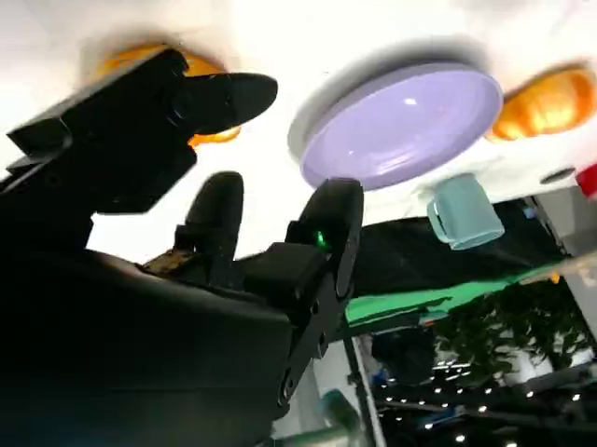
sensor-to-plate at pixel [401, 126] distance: 14 in
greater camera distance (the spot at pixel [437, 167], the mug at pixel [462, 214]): the mug at pixel [462, 214]
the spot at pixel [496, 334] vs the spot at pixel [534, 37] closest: the spot at pixel [534, 37]
